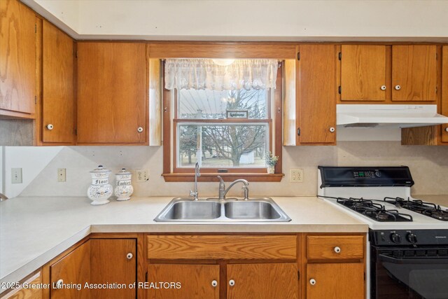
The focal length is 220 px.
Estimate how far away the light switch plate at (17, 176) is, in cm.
188.1
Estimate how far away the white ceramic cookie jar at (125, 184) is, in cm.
179.9
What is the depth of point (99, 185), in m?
1.702
